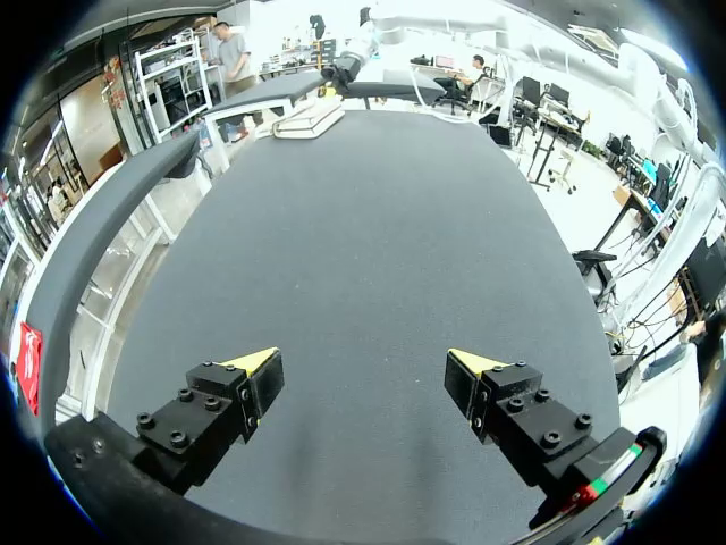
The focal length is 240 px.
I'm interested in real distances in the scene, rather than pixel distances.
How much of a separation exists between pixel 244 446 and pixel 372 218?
0.332 metres

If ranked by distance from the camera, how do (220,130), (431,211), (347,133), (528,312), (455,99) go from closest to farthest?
(528,312)
(431,211)
(347,133)
(220,130)
(455,99)

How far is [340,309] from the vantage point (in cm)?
25.8

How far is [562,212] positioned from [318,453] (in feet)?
8.059

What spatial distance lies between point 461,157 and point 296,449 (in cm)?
60.8

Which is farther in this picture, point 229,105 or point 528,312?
point 229,105

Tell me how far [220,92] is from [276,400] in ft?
16.385

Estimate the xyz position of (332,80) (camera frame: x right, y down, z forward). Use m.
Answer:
(-0.094, -0.604, 0.583)

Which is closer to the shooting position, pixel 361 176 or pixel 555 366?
pixel 555 366

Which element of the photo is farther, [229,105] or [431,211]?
[229,105]

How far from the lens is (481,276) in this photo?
28.1 centimetres

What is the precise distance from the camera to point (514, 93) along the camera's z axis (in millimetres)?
1230

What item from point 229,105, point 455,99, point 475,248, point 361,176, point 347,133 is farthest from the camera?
point 455,99

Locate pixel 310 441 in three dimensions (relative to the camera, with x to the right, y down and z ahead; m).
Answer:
(-0.047, 0.153, 0.173)

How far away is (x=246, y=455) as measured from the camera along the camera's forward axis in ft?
0.516

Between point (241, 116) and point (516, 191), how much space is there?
170.3 centimetres

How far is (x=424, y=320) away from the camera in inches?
9.75

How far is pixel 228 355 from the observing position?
0.221m

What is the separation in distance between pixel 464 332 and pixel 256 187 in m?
0.428

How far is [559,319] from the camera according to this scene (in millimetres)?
234

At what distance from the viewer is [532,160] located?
5.394ft

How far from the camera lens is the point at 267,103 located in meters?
1.133

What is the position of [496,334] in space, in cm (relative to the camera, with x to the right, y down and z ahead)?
(14.9, 7.1, 23.2)
